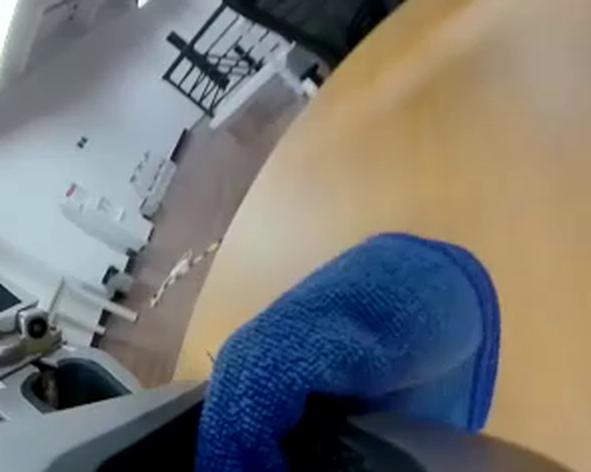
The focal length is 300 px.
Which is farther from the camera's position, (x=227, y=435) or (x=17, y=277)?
(x=17, y=277)

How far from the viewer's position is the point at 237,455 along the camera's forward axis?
77 mm

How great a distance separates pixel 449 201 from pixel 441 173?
27 millimetres

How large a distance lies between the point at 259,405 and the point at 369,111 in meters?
0.317

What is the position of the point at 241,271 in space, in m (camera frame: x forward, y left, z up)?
(0.334, 0.060, -0.040)

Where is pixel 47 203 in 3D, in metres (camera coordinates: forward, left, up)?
(2.681, 2.757, 0.376)

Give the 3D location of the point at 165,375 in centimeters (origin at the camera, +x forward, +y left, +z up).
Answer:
(167.9, 79.4, -88.6)

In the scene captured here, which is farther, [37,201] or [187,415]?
[37,201]

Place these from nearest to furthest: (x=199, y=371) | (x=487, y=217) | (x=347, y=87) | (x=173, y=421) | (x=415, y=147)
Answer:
(x=173, y=421) < (x=487, y=217) < (x=415, y=147) < (x=199, y=371) < (x=347, y=87)

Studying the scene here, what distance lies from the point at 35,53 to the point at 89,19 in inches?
44.59

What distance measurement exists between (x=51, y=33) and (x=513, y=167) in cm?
590.0

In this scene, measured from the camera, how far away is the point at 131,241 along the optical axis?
123.89 inches

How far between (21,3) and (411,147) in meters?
4.083

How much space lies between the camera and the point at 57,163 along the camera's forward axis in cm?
293.9

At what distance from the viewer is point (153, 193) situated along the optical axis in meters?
3.778

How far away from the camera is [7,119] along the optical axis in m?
2.524

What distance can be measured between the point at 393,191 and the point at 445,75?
5.33 inches

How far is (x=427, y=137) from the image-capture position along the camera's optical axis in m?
0.245

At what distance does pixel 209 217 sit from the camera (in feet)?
8.097

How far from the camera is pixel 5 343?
0.151 meters

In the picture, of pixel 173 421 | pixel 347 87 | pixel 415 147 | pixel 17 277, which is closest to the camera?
pixel 173 421

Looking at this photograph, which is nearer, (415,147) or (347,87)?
(415,147)

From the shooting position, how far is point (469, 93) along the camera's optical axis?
23.3 cm
